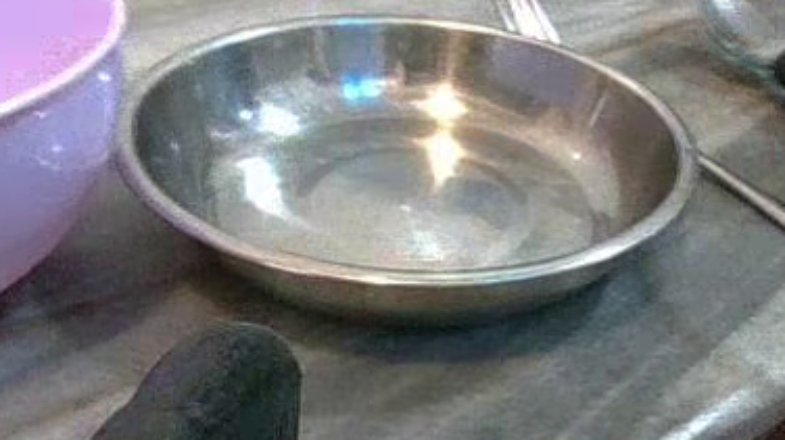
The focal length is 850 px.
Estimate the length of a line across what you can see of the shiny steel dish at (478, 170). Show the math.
Actual span: about 14.9 cm
Edges: (124, 170), (696, 170)
Span in the image = 696 - 124 = 572 px
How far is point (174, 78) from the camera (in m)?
0.232
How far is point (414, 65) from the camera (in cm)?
28.1
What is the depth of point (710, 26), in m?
0.400
